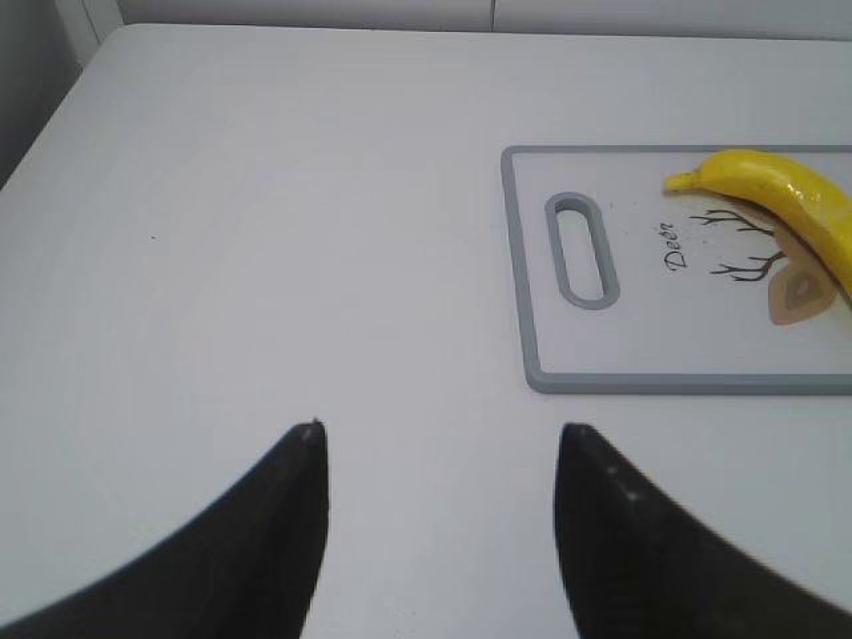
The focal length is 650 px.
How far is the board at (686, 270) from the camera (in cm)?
43.7
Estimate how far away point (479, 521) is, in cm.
33.7
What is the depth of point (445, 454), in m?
0.361
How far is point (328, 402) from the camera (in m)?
0.381
